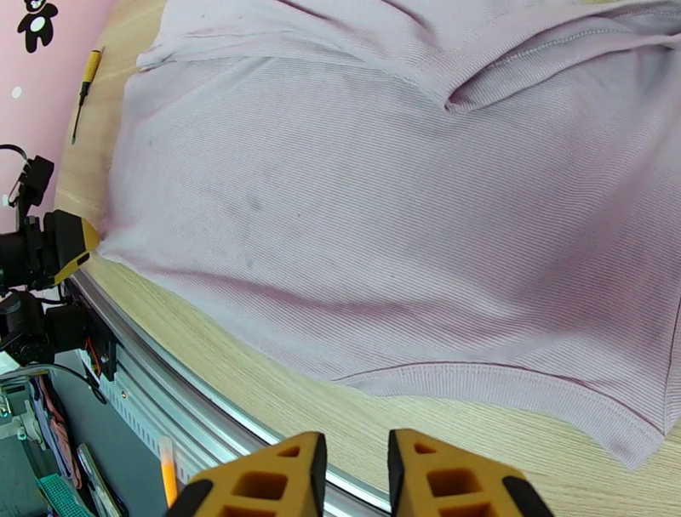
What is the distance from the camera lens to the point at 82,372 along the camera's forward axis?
42.1 cm

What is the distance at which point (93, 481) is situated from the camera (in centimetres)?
46.0

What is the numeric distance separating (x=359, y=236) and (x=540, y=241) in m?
0.098

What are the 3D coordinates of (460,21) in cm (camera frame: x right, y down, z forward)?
(6.3, -14.4, 16.4)

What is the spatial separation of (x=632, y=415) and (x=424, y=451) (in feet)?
0.507

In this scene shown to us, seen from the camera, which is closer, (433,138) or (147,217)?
(433,138)

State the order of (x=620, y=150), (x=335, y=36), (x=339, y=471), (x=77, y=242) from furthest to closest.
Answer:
(x=77, y=242), (x=339, y=471), (x=335, y=36), (x=620, y=150)

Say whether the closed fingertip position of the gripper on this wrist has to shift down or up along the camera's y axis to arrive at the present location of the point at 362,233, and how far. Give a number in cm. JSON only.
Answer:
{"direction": "up", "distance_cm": 6.8}

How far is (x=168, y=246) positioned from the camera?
28.1 centimetres

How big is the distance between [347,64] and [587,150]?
0.149 m

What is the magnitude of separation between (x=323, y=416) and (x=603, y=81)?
26.6 centimetres

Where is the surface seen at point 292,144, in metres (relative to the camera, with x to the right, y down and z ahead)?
(-0.039, -0.079, 0.217)

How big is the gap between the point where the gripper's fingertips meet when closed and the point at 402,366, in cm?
10.9

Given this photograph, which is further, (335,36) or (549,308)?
(335,36)

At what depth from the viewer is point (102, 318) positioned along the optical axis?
14.18 inches

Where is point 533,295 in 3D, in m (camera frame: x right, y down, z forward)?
(0.089, 0.014, 0.162)

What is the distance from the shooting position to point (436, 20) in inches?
6.70

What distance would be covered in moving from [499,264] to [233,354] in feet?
0.635

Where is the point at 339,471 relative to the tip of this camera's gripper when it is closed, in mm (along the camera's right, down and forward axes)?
(-12, 92, 130)

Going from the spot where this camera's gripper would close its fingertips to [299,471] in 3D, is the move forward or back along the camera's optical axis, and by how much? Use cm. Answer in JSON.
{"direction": "back", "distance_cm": 2.2}

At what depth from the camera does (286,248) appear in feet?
0.734

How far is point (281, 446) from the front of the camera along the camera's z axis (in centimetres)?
7.9

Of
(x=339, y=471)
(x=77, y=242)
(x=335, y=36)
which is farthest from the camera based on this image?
(x=77, y=242)

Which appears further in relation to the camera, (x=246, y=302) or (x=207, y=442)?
(x=207, y=442)

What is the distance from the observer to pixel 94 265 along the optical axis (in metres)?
0.363

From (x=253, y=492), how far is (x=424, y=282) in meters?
0.140

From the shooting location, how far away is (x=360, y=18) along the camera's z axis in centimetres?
19.0
